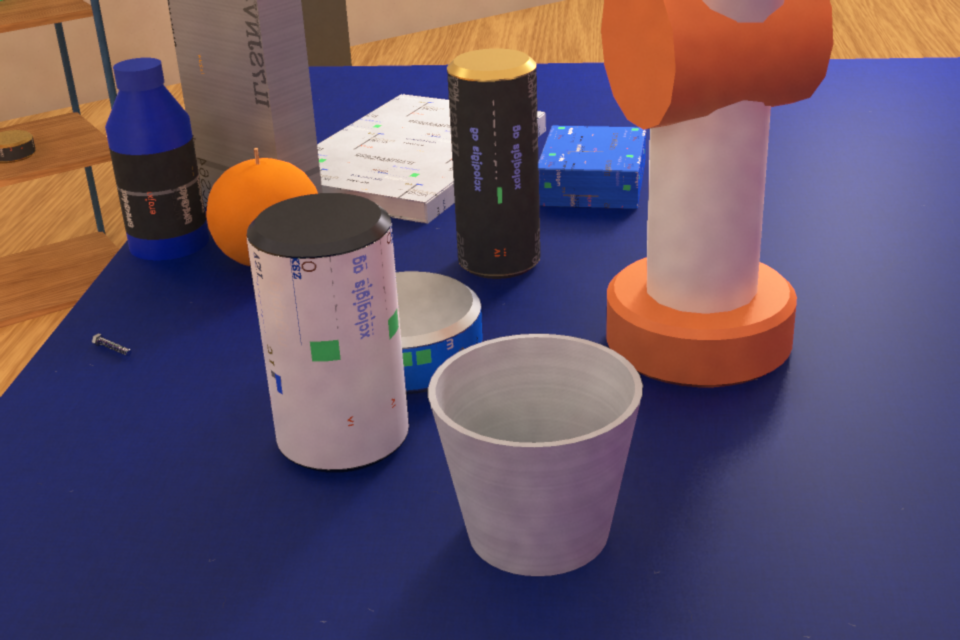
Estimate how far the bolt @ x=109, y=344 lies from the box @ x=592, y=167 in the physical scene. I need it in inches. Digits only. 14
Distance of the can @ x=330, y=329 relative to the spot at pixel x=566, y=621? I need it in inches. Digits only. 7
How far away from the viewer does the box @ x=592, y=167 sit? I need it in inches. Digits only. 33
